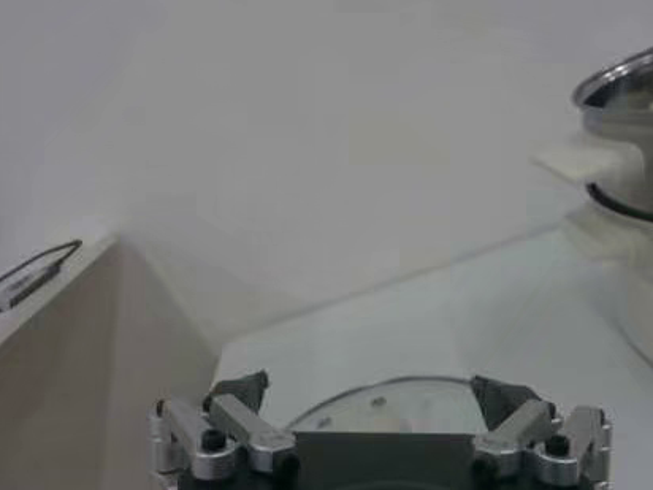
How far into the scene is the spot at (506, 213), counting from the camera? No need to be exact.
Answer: 689 mm.
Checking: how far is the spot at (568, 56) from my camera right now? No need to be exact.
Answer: 619 mm.
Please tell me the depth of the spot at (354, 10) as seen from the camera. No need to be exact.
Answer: 611 mm.
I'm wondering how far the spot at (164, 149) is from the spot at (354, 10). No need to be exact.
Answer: 290 mm.
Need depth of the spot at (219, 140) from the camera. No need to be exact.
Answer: 669 mm.
